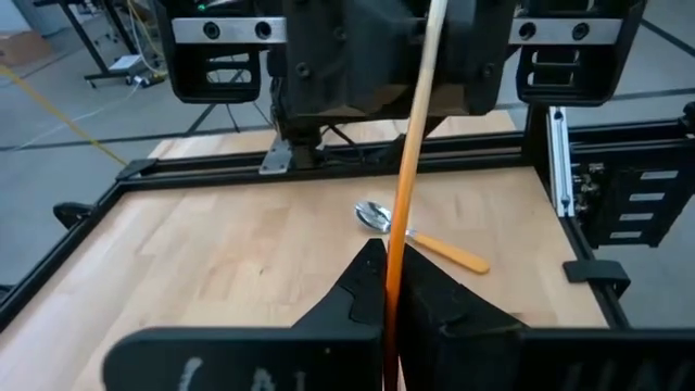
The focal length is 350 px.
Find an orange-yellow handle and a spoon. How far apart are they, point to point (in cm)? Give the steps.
Orange-yellow handle: at (462, 256), depth ~ 42.7 cm
Spoon: at (373, 213), depth ~ 49.8 cm
Gap in the image plane ~ 11.5 cm
Depth gap = 49.8 - 42.7 = 7.1 cm
Distance = sqrt(gap in the image plane**2 + depth gap**2) = sqrt(11.5**2 + 7.1**2) = 13.5 cm
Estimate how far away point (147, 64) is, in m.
4.296
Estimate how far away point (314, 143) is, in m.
0.589
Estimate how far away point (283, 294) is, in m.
0.434
